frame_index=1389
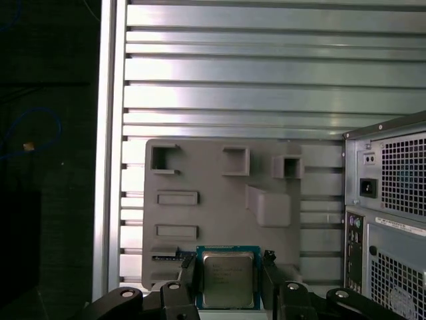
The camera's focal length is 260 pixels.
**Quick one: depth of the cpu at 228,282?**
Approximately 14.9 cm.

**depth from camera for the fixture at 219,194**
Approximately 36.8 cm.

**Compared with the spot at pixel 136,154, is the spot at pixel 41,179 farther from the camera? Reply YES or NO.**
YES.

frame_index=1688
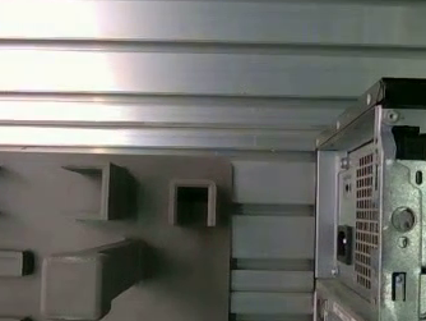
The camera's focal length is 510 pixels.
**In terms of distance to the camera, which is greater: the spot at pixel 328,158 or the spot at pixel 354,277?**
The spot at pixel 328,158.

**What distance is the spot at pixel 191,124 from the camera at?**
Approximately 37.9 cm.

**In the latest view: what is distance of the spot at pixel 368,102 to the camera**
Approximately 22.0 cm.

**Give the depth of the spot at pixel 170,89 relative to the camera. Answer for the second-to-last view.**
Approximately 38.0 cm.

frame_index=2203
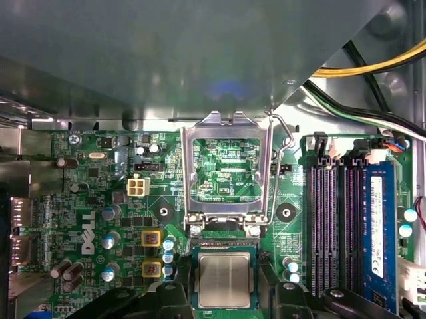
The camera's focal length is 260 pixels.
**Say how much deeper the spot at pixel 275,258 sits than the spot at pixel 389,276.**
Approximately 2.8 cm.

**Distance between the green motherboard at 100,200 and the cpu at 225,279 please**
Approximately 8.8 cm.

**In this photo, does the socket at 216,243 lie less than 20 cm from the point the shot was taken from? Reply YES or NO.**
YES.

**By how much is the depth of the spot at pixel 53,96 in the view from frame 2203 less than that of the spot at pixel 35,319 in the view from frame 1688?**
24.3 cm.

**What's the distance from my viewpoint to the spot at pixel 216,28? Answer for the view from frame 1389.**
Approximately 38.4 cm.

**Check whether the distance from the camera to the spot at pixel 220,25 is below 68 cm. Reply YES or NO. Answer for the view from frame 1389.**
YES.

